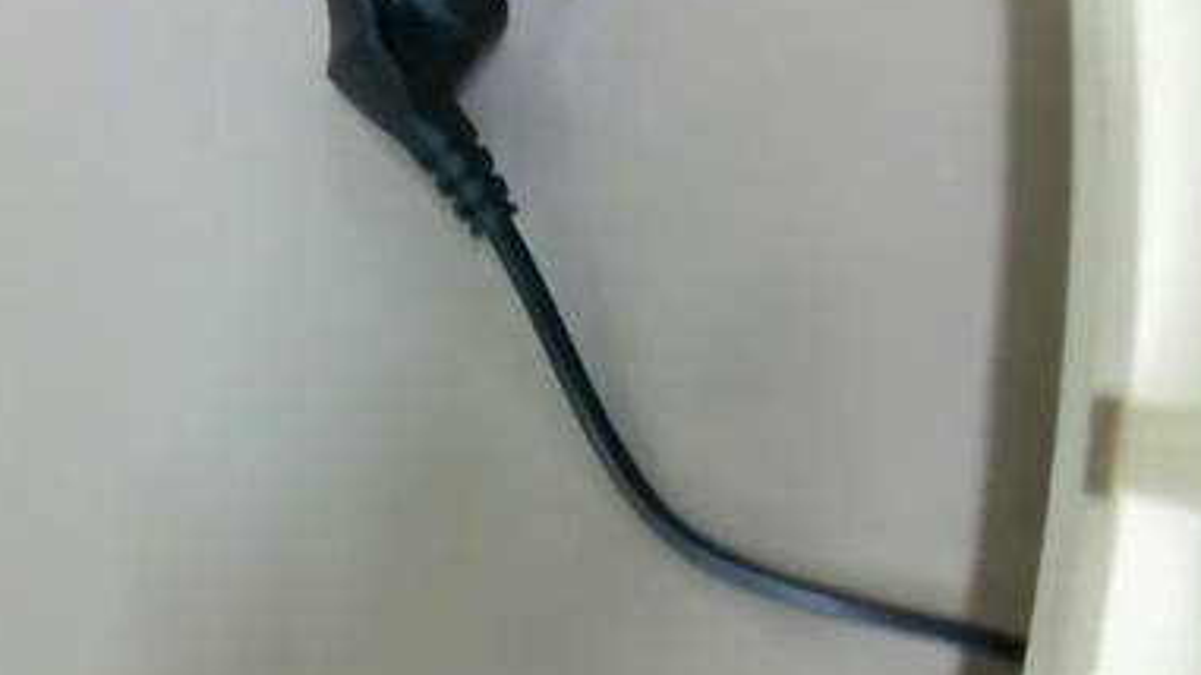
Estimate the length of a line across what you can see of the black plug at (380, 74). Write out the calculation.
Real size ≈ 3.1 cm
Edges: (328, 76), (470, 71)
Size in the image = √((470 - 328)² + (76 - 71)²) = 142 px
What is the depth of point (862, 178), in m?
0.264
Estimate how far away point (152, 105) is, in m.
0.254
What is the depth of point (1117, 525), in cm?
20.3
